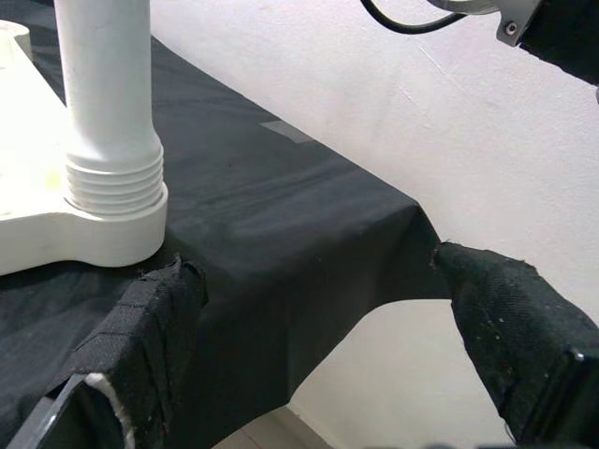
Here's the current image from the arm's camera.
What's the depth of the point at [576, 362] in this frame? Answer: roughly 6.0 centimeters
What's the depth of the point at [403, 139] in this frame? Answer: roughly 48.4 centimeters
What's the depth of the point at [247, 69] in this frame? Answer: roughly 60.7 centimeters
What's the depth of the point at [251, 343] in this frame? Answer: roughly 23.6 centimeters
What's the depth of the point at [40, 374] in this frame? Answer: roughly 16.3 centimeters
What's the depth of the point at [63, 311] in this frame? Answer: roughly 18.9 centimeters
